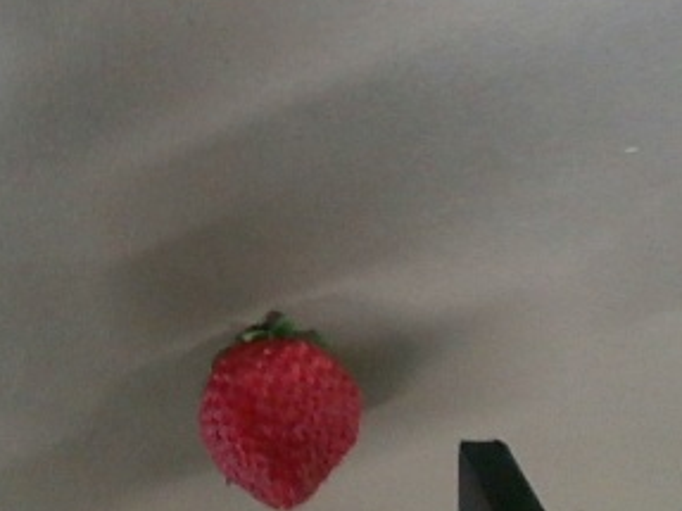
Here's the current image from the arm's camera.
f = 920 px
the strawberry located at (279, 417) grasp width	3.3 centimeters
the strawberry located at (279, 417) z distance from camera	18.5 centimeters
